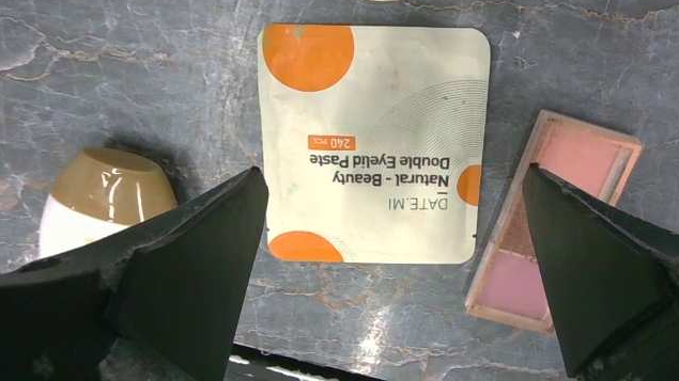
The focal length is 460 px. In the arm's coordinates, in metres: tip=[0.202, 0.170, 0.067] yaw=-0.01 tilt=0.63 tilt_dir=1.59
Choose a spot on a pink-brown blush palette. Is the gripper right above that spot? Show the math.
Pink-brown blush palette: at (575, 148)
Where the gripper would land: (398, 132)
Error right in the image ≈ 0.076 m
Error up in the image ≈ -0.005 m
Image right, in the arm's axes = (cos(yaw), sin(yaw)) = (cos(-0.01), sin(-0.01)) = (1.000, -0.010)
Image up, in the arm's axes = (-sin(yaw), cos(yaw)) = (0.010, 1.000)
Move = error right × image right + error up × image up = 0.076 × (1.000, -0.010) + (-0.005) × (0.010, 1.000) = (0.076, -0.006) m
New position = tip + move = (0.202, 0.170) + (0.076, -0.006) = (0.278, 0.164) m
Length of the move = √(0.076² + (-0.006)²) = 0.076 m
Lined up (within 0.02 m)? 0.076 ≥ 0.02, so no
